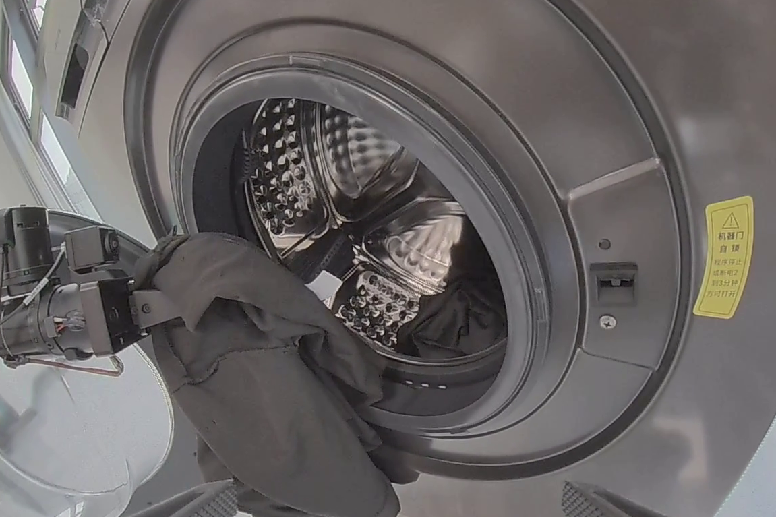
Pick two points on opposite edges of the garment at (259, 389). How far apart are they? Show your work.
True size ≈ 15.0 cm
Endpoints: (188, 418), (366, 346)
Apparent size = √((366 − 188)² + (418 − 346)²) = 192 px
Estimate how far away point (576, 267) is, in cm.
14.6
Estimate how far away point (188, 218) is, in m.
0.281
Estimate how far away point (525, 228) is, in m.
0.143
